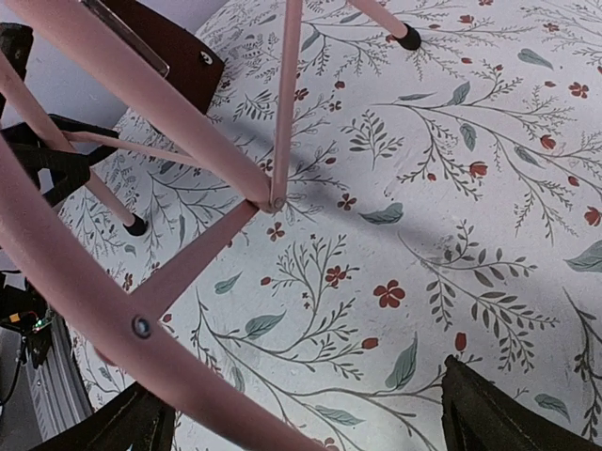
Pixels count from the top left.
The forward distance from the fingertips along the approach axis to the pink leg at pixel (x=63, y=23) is 1.5 inches.
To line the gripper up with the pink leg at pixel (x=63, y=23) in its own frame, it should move 3.4 inches left and 4.7 inches up.
